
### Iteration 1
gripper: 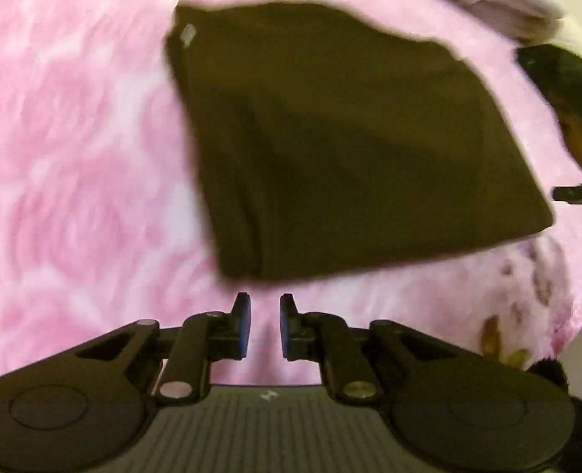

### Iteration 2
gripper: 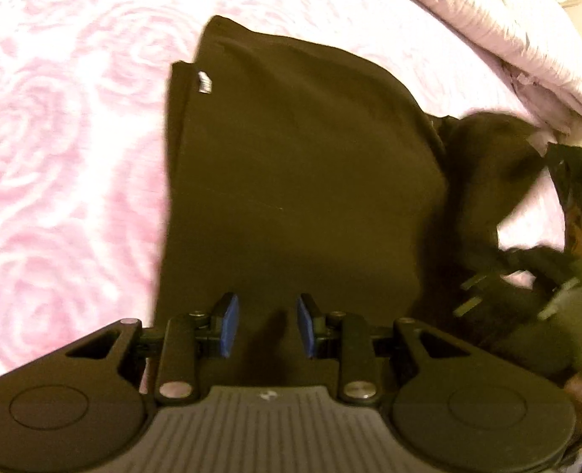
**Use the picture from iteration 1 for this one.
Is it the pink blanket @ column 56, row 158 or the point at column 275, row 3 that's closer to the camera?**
The pink blanket @ column 56, row 158

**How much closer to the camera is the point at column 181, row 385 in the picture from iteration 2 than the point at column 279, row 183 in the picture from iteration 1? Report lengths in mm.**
173 mm

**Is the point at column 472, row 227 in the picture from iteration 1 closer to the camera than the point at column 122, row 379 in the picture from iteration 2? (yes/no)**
No

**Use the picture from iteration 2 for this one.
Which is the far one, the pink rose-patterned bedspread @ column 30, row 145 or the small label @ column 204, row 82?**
The small label

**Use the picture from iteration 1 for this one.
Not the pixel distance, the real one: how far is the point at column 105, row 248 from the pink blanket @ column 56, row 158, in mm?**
89 mm

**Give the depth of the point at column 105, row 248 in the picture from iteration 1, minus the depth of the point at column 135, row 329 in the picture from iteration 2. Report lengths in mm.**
94 mm

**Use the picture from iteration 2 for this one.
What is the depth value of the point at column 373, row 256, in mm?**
221 mm

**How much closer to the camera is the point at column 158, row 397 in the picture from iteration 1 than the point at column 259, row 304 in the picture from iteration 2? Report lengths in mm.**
123 mm

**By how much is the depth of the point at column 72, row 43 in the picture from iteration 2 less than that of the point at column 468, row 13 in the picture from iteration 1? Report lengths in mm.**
437 mm

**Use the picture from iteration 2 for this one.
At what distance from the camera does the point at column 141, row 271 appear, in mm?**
168 mm

